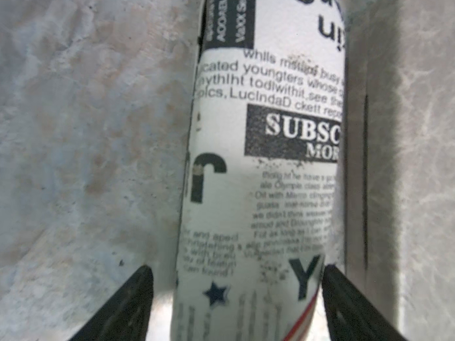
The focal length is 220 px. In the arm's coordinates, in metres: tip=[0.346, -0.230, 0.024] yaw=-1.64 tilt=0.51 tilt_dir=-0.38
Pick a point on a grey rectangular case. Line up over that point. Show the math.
Grey rectangular case: pixel (436, 152)
Going straight down, the gripper lands at: (236, 273)
Error right in the picture ≈ 0.082 m
Error up in the picture ≈ 0.049 m
Picture right, in the arm's axes = (cos(yaw), sin(yaw)) = (cos(-1.64), sin(-1.64)) = (-0.069, -0.998)
Picture up, in the arm's axes = (-sin(yaw), cos(yaw)) = (0.998, -0.069)
Move = error right × picture right + error up × picture up = 0.082 × (-0.069, -0.998) + 0.049 × (0.998, -0.069) = (0.043, -0.085) m
Goal = tip + move = (0.346, -0.230) + (0.043, -0.085) = (0.389, -0.315) m
Length of the move = √(0.043² + (-0.085)²) = 0.095 m
Lined up before moving (within 0.02 m)? 0.095 ≥ 0.02, so no
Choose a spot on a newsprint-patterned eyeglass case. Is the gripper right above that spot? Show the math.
Newsprint-patterned eyeglass case: pixel (266, 152)
Going straight down, the gripper lands at: (236, 273)
Error right in the picture ≈ 0.008 m
Error up in the picture ≈ 0.050 m
Picture right, in the arm's axes = (cos(yaw), sin(yaw)) = (cos(-1.64), sin(-1.64)) = (-0.069, -0.998)
Picture up, in the arm's axes = (-sin(yaw), cos(yaw)) = (0.998, -0.069)
Move = error right × picture right + error up × picture up = 0.008 × (-0.069, -0.998) + 0.050 × (0.998, -0.069) = (0.049, -0.011) m
Goal = tip + move = (0.346, -0.230) + (0.049, -0.011) = (0.395, -0.241) m
Length of the move = √(0.049² + (-0.011)²) = 0.050 m
Lined up (within 0.02 m)? 0.050 ≥ 0.02, so no
